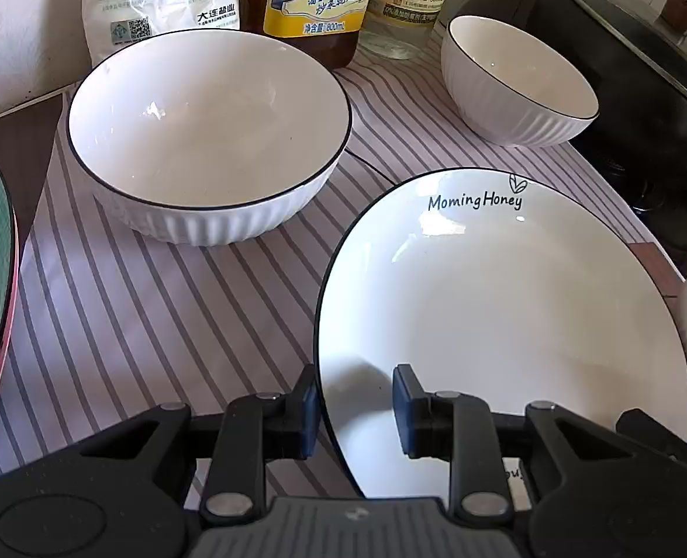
Question: the depth at the surface at (237, 209)?
Answer: 135 millimeters

Question: the depth at the surface at (655, 217)?
Answer: 410 millimeters

Question: the depth at the surface at (675, 7)?
Answer: 259 millimeters

Question: the depth at the surface at (591, 395)?
Answer: 183 millimeters

